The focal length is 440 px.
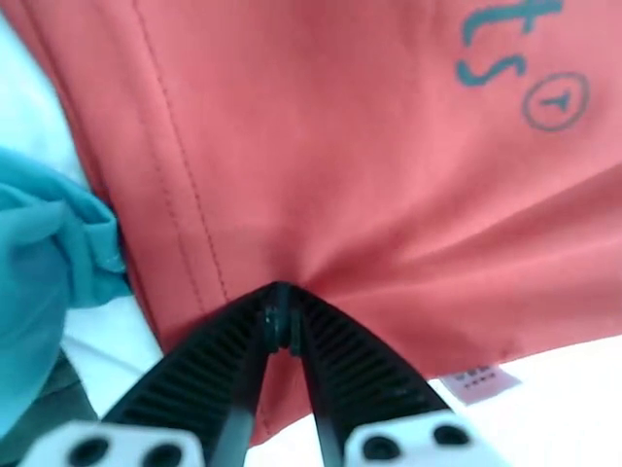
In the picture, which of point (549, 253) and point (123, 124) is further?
point (549, 253)

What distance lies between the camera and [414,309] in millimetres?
136

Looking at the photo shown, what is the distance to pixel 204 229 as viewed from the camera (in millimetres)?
110

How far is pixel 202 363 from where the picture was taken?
0.095 meters

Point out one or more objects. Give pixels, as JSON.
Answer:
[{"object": "crumpled teal shirt", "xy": [49, 263]}]

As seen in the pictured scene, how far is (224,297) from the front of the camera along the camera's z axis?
119 mm

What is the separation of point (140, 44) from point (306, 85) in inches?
1.42

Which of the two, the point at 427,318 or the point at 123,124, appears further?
the point at 427,318

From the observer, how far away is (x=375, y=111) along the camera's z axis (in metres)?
0.106

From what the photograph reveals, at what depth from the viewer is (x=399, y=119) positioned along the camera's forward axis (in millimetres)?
107

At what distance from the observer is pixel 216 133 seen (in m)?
0.102

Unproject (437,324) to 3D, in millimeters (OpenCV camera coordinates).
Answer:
(43, 30, 139)

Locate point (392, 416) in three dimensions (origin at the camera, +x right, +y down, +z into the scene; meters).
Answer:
(0.017, 0.034, 0.080)

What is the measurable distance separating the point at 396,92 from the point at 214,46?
43 mm

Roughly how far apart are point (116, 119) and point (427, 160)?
7.4 cm

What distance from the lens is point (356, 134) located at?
0.108m

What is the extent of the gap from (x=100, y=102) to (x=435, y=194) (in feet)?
0.274
